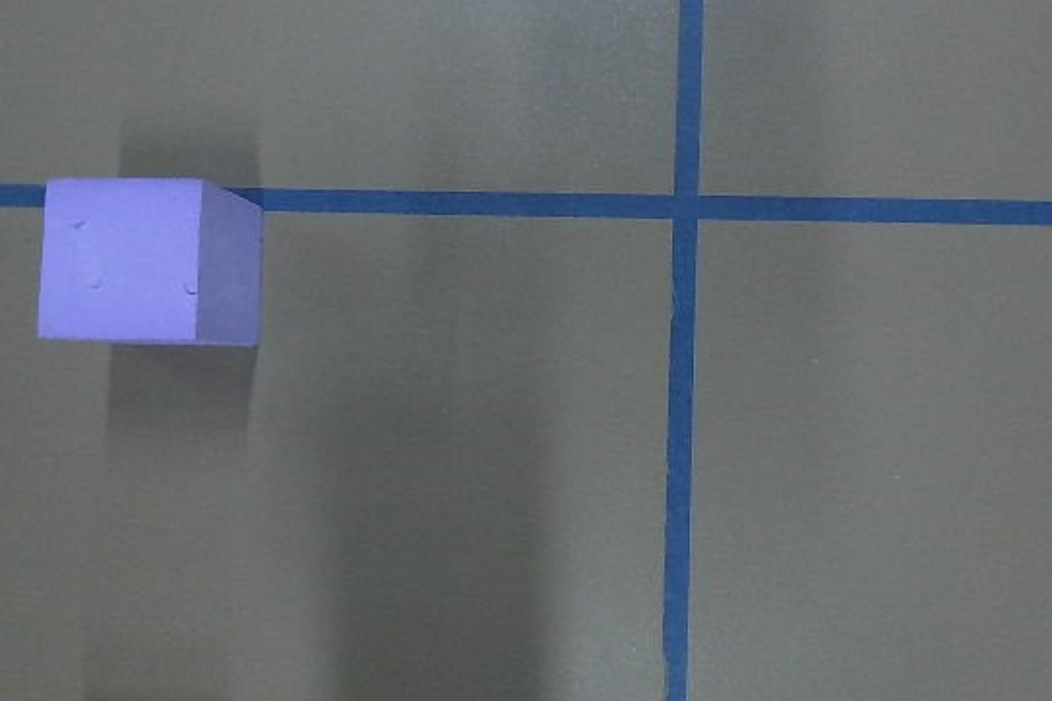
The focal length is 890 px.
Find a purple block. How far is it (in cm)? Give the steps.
Pixel: (150, 260)
Edges: (148, 343), (152, 179)
Apparent size = sqrt((152 - 148)^2 + (343 - 179)^2) = 164 px
Real size: about 6.1 cm
Depth = focal length * real size / apparent size = 890 * 6.1 / 164 = 33.1 cm
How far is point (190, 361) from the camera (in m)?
0.387
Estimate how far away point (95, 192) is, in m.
0.334
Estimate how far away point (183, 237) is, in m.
0.329
